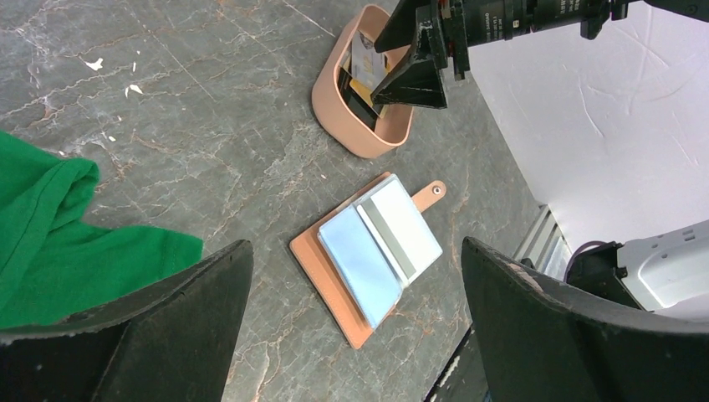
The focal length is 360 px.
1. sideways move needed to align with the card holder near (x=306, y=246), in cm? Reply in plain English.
Relative to the jaws, the side-to-side position of the card holder near (x=306, y=246) is 4.0 cm left.
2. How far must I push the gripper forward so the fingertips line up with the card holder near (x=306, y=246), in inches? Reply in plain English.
Moving straight along its axis, the tool tip reaches the level of the card holder near (x=306, y=246) after 2.9 in.
